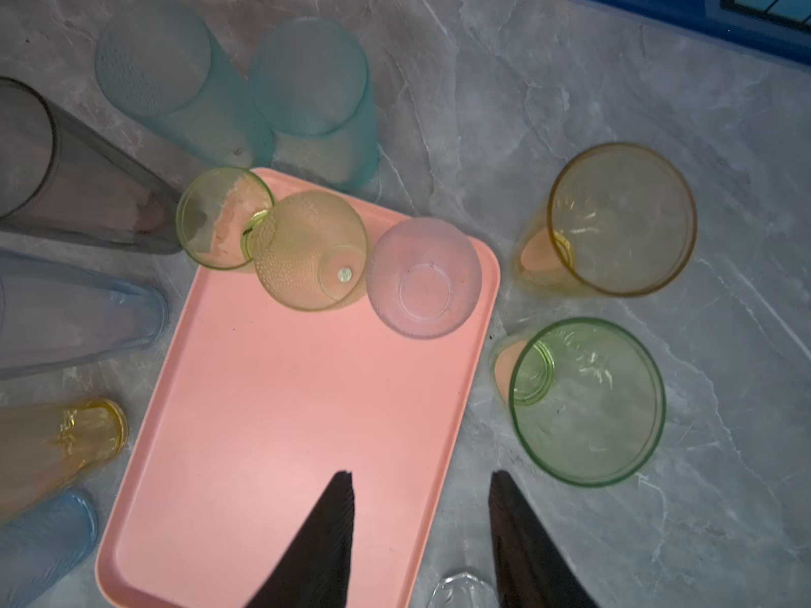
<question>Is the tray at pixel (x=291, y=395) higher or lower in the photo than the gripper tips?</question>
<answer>In the photo, the tray at pixel (x=291, y=395) appears higher than the gripper tips.</answer>
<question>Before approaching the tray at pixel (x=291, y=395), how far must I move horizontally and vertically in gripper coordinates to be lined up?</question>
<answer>Shift 12.9 centimetres to the left and 13.0 centimetres down.</answer>
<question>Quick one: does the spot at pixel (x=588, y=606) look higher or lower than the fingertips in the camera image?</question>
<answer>The spot at pixel (x=588, y=606) is lower in the camera image.</answer>
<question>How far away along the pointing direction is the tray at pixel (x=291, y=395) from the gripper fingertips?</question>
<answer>18.1 centimetres along the approach axis.</answer>
